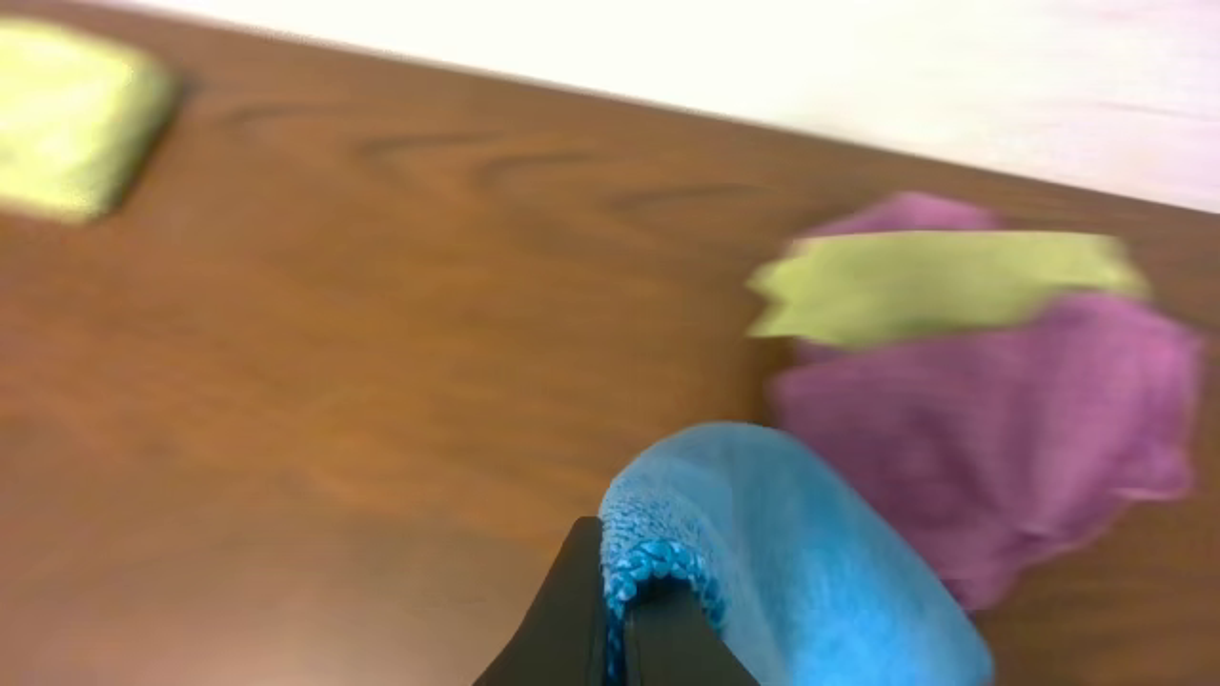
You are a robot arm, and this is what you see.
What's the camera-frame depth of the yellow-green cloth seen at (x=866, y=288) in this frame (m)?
The yellow-green cloth seen at (x=866, y=288) sits about 0.379 m away.
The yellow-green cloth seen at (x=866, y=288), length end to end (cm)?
Probably 27.2 cm.
